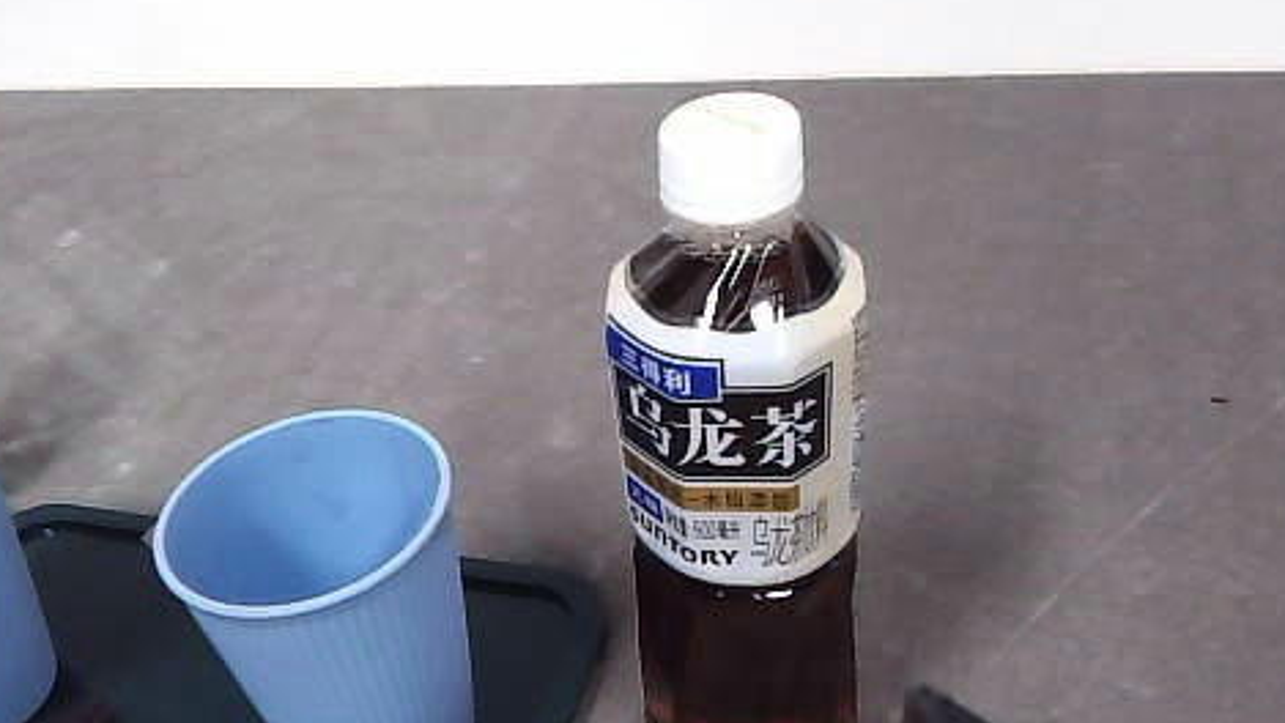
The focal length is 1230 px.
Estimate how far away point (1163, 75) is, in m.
0.665
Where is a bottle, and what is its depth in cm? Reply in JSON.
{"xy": [735, 332], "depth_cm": 26.6}
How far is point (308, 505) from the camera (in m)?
0.383
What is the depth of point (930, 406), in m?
0.494
